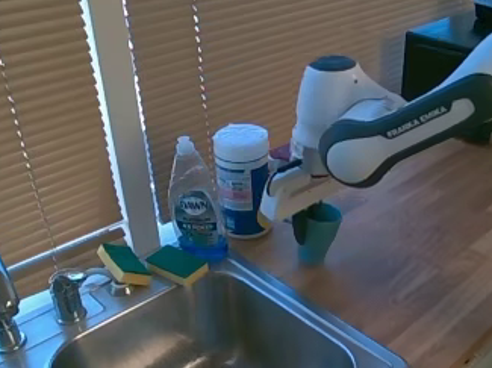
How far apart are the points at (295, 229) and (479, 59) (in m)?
0.458
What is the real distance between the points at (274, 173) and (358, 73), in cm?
19.4
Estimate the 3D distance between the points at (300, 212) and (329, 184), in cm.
6.9
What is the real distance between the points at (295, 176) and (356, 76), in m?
0.183
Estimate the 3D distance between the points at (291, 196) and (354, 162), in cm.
18.8
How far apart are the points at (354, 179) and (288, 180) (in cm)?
15.1
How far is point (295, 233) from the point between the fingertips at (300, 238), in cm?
1.9
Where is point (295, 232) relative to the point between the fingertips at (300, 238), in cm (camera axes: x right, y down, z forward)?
-0.8, -1.2, -1.8
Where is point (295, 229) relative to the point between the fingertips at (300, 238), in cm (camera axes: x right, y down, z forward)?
-0.8, -1.7, -2.3
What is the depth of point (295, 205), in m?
0.992
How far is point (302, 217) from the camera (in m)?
1.041
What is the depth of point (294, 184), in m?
0.955
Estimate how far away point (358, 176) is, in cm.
81.8
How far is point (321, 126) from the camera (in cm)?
90.6
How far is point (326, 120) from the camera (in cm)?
89.9
